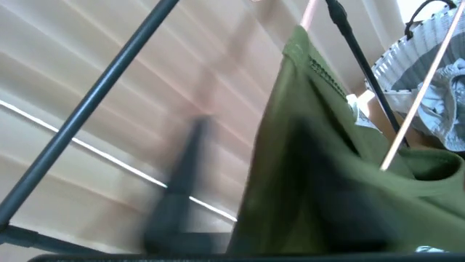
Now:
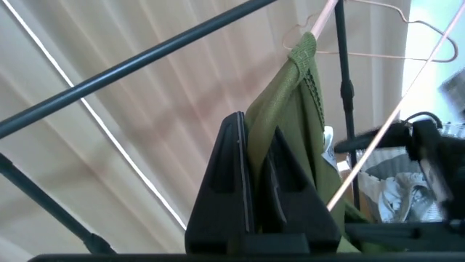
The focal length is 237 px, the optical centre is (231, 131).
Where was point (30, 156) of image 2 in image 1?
[61, 217]
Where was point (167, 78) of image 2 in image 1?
[152, 86]
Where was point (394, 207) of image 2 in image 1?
[439, 111]
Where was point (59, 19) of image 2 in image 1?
[18, 74]
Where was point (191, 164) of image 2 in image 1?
[215, 159]
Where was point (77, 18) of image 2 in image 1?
[35, 66]
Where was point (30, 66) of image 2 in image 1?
[15, 134]
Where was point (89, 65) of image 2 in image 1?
[70, 108]
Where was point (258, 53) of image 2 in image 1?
[229, 19]
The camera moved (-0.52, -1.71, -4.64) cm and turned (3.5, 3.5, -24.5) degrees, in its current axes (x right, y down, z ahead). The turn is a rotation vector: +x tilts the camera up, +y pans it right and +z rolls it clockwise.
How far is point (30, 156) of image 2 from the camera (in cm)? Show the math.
In image 1: (61, 217)
Lens distortion: small
With the camera's turn undone = (61, 217) rotated by (-3.5, -3.5, 24.5) degrees = (10, 151)
Shift in x = 10 − 30 = -20 px
Pixels from centre = 10 − 231 = -221 px
Depth = (focal length × move right − pixels from centre × move ahead) / shift = (237 × (-0.52) − (-221) × (-4.64)) / (-20) = (-123.24 − 1025.44) / (-20) = -1148.68 / (-20) = 57.4 cm
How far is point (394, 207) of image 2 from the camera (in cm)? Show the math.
In image 1: (439, 111)
Lens distortion: small
With the camera's turn undone = (439, 111) rotated by (-3.5, -3.5, 24.5) degrees = (404, 207)
Shift in x = 404 − 394 = 10 px
Pixels from centre = 404 − 231 = 173 px
Depth = (focal length × move right − pixels from centre × move ahead) / shift = (237 × (-0.52) − 173 × (-4.64)) / 10 = (-123.24 − (-802.72)) / 10 = 679.48 / 10 = 67.9 cm
